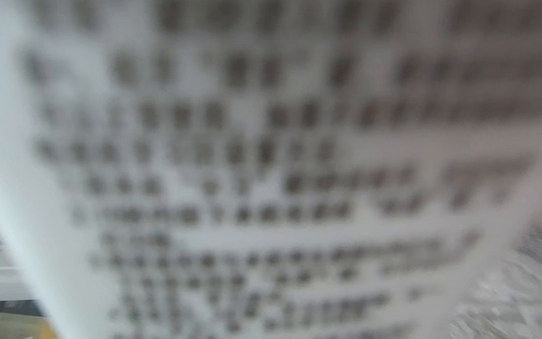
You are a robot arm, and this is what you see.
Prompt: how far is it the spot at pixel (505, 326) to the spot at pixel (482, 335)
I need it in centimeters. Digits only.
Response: 1.6

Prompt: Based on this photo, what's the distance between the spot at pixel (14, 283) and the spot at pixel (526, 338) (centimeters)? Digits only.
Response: 47.2

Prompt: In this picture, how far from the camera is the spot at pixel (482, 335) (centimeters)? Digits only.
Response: 25.4

